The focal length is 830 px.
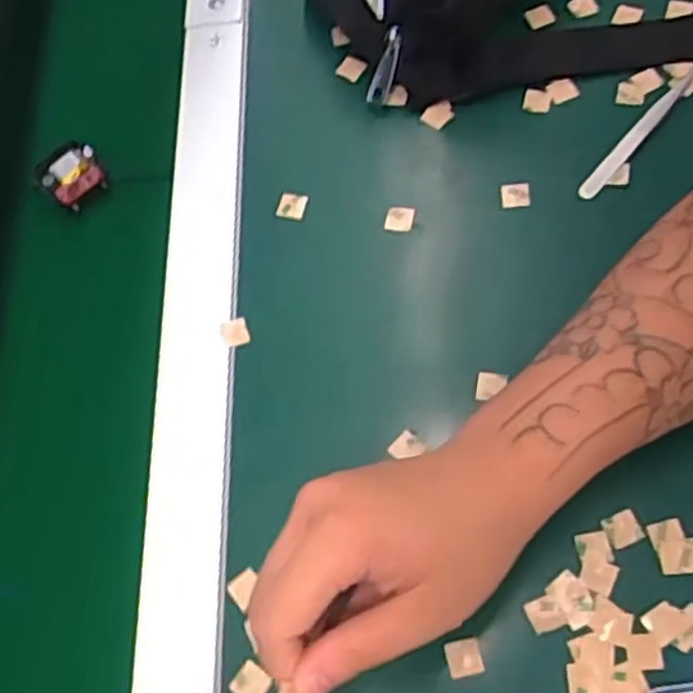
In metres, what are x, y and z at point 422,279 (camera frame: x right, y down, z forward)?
(0.046, -0.039, 0.496)

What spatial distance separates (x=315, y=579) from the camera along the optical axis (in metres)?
0.300

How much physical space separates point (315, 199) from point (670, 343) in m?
0.230

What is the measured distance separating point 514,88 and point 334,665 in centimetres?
36.9

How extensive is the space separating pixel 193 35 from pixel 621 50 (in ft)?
0.924

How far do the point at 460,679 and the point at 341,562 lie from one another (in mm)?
114

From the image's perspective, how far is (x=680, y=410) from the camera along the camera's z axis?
1.212 ft

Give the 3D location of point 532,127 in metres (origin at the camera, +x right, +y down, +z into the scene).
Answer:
(0.114, -0.133, 0.510)

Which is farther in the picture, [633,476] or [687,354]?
[633,476]

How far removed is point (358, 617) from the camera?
1.012 ft

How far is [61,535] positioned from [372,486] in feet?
0.908

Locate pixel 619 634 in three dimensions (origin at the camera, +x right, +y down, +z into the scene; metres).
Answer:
(0.125, 0.132, 0.371)

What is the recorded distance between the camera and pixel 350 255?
49.3cm

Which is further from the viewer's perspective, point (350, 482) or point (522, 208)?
point (522, 208)

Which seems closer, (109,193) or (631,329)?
(631,329)

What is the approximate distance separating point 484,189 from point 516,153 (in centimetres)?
3.2

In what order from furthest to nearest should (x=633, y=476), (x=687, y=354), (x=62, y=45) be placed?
(x=62, y=45) → (x=633, y=476) → (x=687, y=354)

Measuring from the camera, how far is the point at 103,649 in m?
0.509

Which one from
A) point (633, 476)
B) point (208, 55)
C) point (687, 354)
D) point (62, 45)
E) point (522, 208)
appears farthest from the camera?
point (62, 45)

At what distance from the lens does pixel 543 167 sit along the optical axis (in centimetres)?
49.4

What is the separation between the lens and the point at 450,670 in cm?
37.1

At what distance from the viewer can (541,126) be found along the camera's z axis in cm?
51.0

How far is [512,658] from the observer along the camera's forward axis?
1.215 ft
